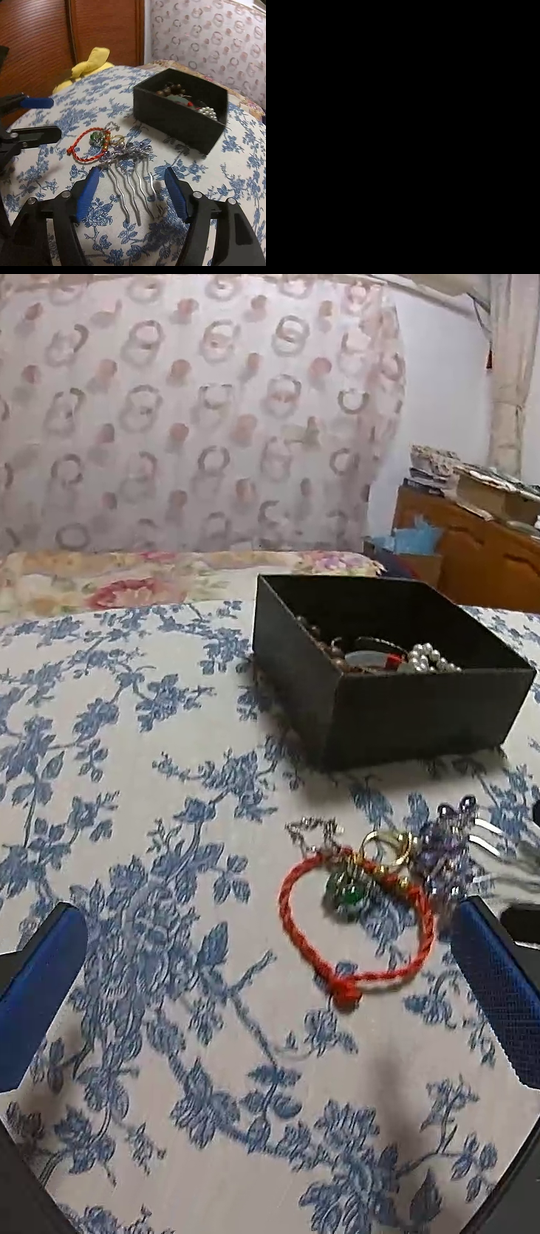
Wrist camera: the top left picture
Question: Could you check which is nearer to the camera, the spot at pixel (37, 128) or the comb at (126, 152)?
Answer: spot at pixel (37, 128)

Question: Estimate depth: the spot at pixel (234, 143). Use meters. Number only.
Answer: 0.162

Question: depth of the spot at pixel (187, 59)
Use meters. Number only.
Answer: 1.642

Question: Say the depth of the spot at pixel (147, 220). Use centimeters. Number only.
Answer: 10.1

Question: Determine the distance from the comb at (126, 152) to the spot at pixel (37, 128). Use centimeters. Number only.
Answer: 10.0

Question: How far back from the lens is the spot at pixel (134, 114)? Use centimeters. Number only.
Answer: 19.5

